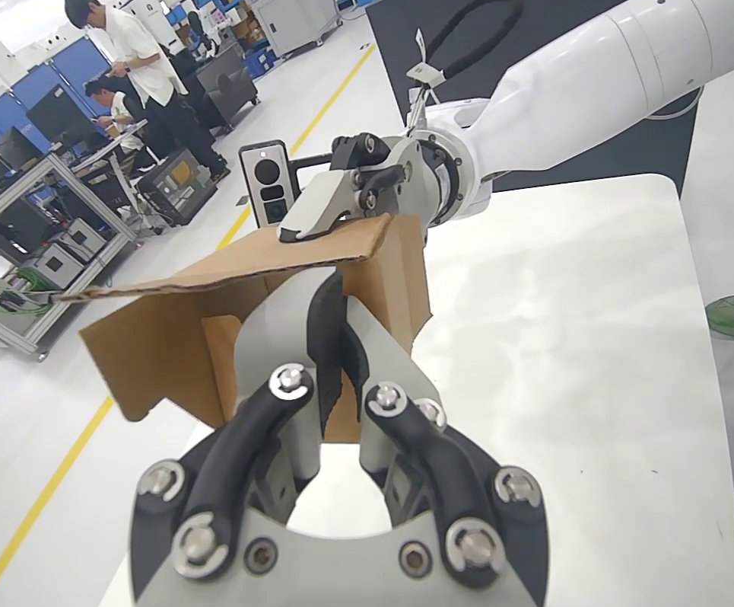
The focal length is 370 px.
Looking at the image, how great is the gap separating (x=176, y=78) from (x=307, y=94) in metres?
1.522

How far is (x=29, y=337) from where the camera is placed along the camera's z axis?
7.268ft

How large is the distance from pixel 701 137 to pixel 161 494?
2042 millimetres

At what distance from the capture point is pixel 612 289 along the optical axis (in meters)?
0.420

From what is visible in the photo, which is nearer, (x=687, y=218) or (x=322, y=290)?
(x=322, y=290)

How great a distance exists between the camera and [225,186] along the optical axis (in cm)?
297.9

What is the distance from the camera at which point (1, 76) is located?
456.3cm

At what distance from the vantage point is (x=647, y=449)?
31.4 cm

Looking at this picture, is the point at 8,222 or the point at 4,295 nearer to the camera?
the point at 4,295

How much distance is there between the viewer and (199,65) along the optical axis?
153.17 inches

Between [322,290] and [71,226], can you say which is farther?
[71,226]

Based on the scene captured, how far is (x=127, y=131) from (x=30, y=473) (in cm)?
242.7

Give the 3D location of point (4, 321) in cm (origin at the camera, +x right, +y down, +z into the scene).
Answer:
(-239.5, 12.2, 212.0)

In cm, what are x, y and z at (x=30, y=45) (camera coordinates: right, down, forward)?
(-518.1, -399.9, 478.6)

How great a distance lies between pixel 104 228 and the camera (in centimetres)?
276.1

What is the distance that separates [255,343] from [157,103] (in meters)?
3.351

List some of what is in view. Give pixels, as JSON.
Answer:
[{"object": "carton", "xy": [166, 344]}]

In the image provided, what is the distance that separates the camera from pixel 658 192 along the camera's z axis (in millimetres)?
478
